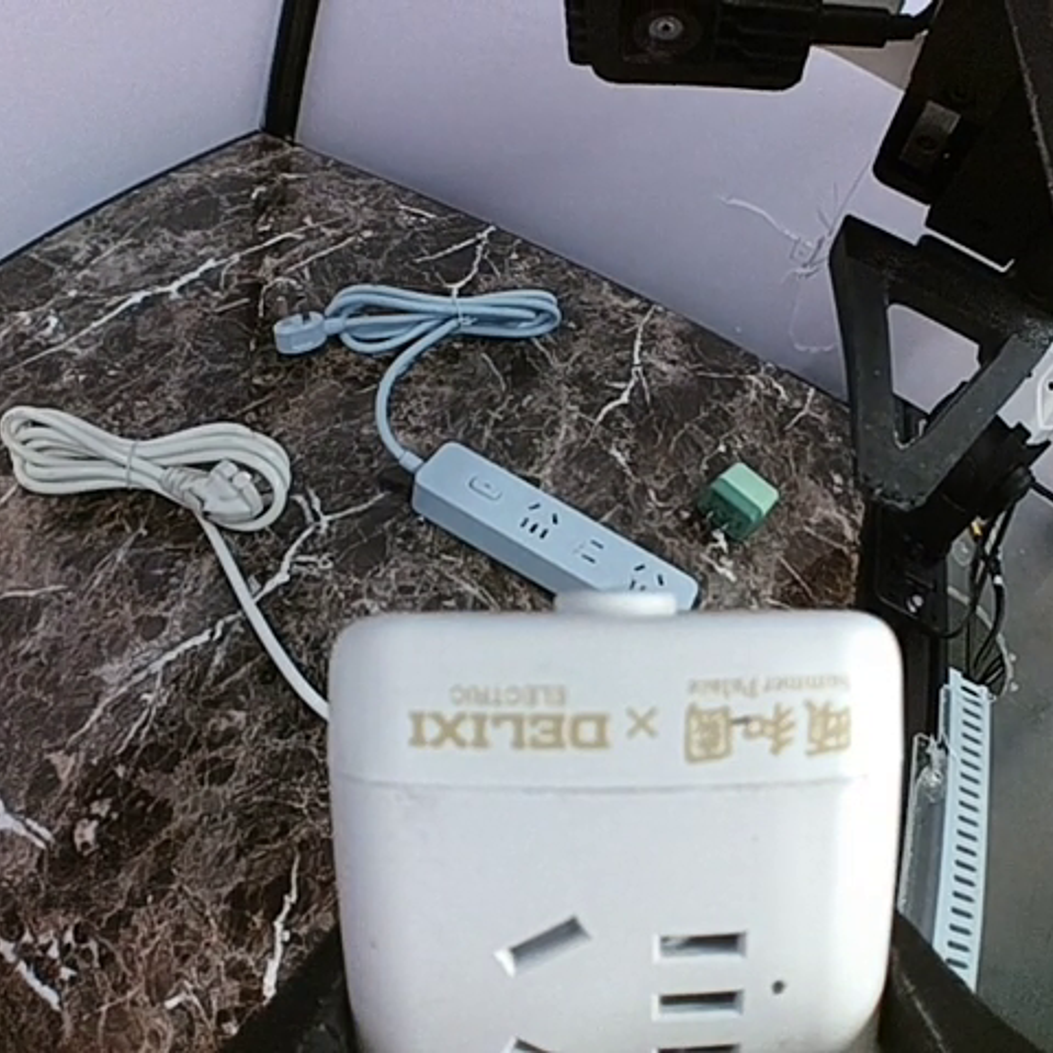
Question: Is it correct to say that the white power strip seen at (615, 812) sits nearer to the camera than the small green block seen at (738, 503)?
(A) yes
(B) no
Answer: A

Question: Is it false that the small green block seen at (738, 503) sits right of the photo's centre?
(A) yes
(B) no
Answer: B

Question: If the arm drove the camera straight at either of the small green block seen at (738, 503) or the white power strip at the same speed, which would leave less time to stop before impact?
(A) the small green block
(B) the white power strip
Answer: B

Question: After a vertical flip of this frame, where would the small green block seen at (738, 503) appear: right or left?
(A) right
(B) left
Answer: A

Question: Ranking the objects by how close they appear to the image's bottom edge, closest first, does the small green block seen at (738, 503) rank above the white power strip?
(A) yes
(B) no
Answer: B

